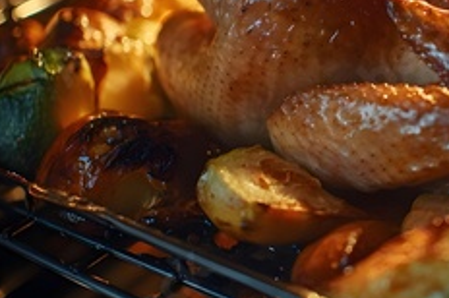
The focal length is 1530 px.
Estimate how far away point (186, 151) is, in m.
0.657
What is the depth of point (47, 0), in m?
0.824
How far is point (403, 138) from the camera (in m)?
0.594
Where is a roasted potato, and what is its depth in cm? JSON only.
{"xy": [268, 198], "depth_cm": 60.7}
